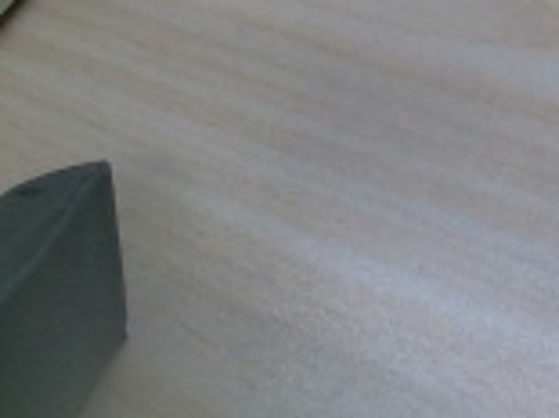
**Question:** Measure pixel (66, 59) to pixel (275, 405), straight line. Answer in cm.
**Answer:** 6.6 cm

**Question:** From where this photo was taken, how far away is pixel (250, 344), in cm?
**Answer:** 10.9 cm

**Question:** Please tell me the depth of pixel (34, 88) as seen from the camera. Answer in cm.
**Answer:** 12.9 cm

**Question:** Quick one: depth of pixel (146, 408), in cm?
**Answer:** 10.7 cm

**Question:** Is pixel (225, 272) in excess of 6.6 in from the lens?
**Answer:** No

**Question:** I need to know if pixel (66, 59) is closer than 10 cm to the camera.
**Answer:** No

